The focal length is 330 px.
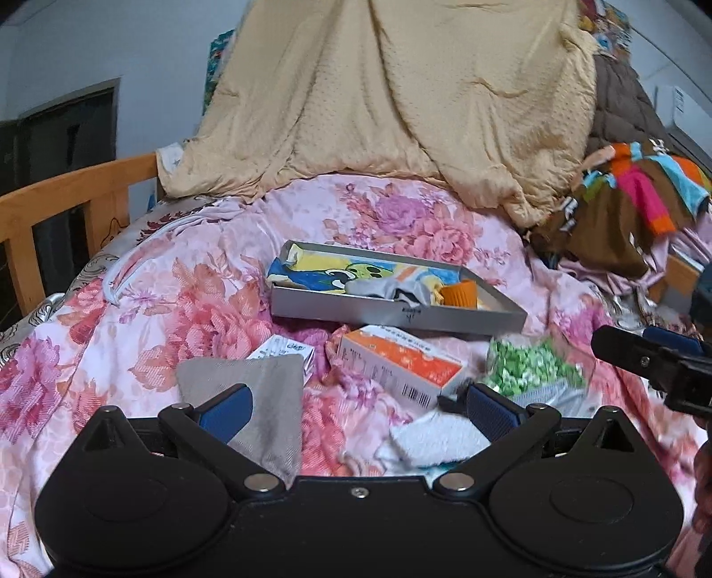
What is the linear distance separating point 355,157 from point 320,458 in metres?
0.71

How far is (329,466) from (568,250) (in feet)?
2.13

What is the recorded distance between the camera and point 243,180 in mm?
710

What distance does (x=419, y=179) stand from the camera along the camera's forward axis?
78.6cm

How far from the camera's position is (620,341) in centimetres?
13.8

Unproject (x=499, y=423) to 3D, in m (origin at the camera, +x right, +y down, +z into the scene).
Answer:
(0.049, 0.040, 0.105)

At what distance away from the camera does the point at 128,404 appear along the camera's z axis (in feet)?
0.70

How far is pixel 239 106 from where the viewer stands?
87.6 centimetres

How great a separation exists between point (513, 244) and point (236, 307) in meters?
0.66

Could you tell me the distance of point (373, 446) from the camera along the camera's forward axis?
0.27 m

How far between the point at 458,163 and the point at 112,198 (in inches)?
30.52

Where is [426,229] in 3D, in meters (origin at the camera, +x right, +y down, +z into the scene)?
(0.147, -0.172, 0.713)

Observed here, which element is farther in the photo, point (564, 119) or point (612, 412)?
point (564, 119)

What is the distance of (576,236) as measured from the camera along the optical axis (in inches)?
23.50

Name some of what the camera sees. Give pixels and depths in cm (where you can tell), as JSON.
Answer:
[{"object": "wooden bed rail", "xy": [66, 195]}, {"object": "green-white packet", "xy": [529, 366], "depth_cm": 35.0}, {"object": "beige quilt", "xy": [400, 111], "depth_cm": 84.0}, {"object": "orange-white box", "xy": [400, 364], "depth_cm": 33.4}, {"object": "multicoloured garment", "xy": [623, 208], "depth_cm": 50.8}, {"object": "grey cloth", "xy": [263, 391], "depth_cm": 25.2}]

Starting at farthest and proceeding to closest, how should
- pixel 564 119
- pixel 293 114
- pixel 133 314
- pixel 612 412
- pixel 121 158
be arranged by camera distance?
pixel 121 158 > pixel 293 114 > pixel 564 119 > pixel 133 314 > pixel 612 412

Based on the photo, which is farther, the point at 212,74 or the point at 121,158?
the point at 121,158

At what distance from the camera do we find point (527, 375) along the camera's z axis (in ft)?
1.11
